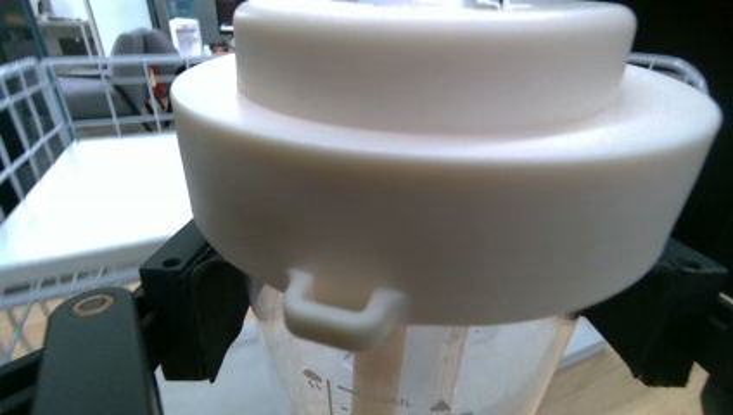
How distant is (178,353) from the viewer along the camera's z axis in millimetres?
76

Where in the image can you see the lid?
(441,163)
